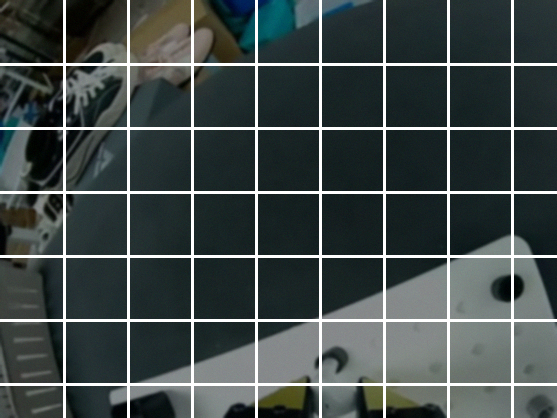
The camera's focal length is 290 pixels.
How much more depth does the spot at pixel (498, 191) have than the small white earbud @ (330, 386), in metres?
0.029 metres.

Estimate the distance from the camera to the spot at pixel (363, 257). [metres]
0.128 metres.

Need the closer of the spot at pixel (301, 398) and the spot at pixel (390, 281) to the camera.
The spot at pixel (301, 398).

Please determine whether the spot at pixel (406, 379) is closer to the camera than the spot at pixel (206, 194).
Yep.

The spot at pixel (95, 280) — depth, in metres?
0.220 metres.

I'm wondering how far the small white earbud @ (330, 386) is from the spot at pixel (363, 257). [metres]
0.064 metres.

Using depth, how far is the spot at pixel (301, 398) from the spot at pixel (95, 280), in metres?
0.225 metres.

